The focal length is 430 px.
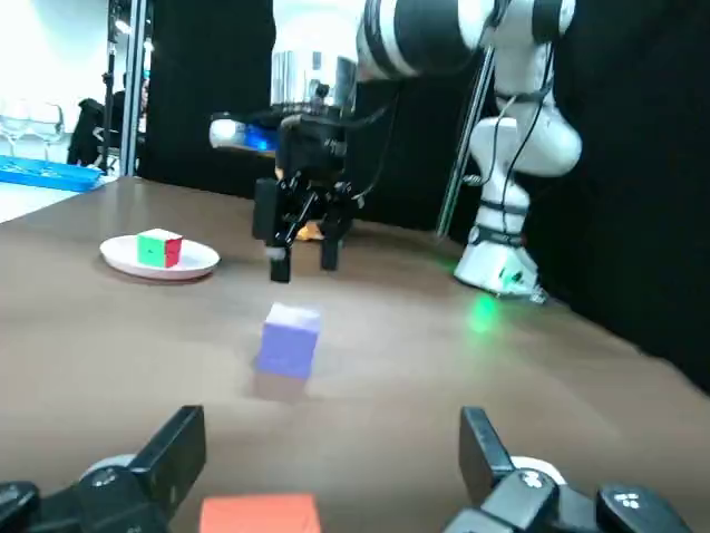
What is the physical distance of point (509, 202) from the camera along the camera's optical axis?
39.00 inches

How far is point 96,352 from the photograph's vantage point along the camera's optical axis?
1.468 feet

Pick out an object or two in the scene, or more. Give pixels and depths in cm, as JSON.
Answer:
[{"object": "orange block", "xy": [261, 517], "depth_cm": 22.9}]

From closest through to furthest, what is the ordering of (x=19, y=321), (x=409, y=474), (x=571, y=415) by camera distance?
(x=409, y=474), (x=19, y=321), (x=571, y=415)

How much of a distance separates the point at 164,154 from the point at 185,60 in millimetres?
305

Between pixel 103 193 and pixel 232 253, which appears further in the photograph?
pixel 103 193

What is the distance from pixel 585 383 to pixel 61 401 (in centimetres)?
66.0

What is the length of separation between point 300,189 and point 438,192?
1.307 m

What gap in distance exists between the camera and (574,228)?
3.388 ft

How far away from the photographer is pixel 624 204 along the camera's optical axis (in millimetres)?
908

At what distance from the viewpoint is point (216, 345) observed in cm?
51.6

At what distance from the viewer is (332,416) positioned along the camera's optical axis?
1.416 feet

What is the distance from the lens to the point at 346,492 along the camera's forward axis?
0.339m

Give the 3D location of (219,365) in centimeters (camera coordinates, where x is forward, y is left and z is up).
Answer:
(47.7, 15.0, -10.9)

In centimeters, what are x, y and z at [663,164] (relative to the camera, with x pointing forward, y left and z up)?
(82.9, -59.8, 19.8)

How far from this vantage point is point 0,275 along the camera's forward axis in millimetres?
565

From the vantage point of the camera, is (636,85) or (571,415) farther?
(636,85)

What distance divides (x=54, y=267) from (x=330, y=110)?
474 mm
